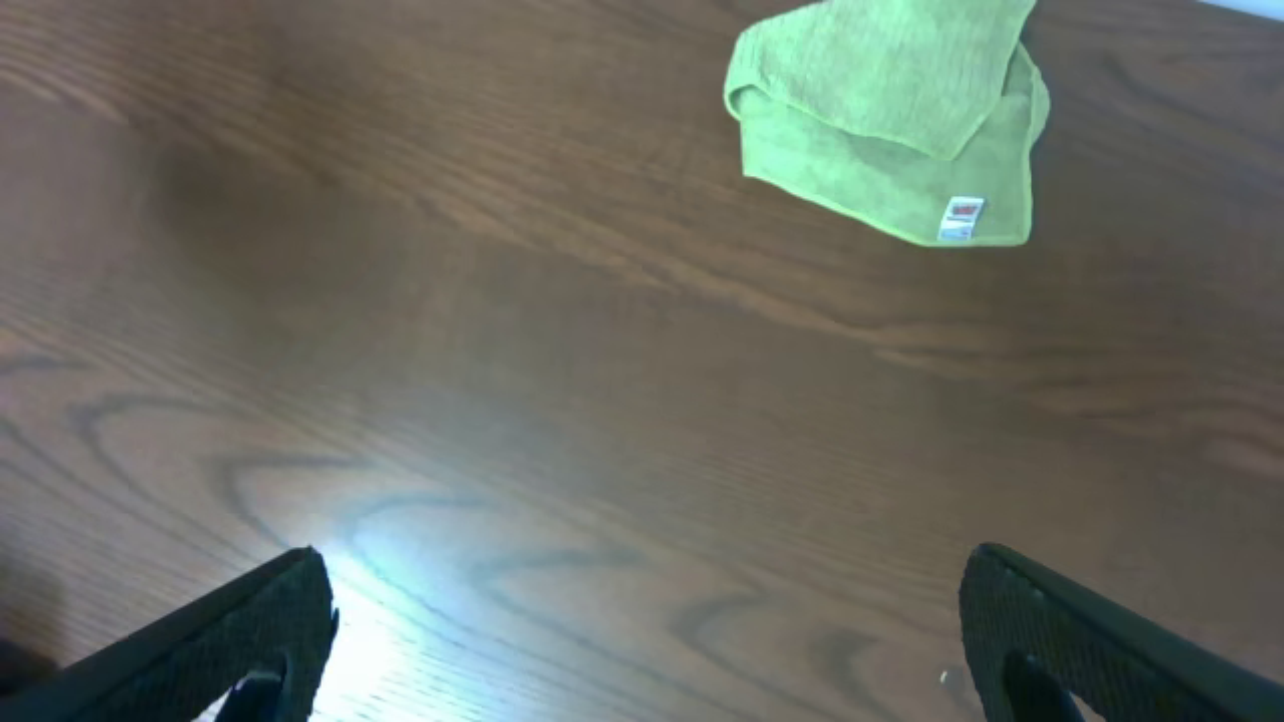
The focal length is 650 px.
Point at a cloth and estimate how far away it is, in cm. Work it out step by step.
Location: (889, 91)
Edge pixels: (741, 123), (1044, 123)
Apparent size = 1044 - 741 = 303 px
Actual size ≈ 21.1 cm
Depth = focal length · actual size / apparent size = 650 · 21.1 / 303 = 45.3 cm
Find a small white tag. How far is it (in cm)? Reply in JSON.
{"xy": [966, 207], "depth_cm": 45.6}
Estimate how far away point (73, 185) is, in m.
0.492
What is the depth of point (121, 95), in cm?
50.7
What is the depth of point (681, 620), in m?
0.423
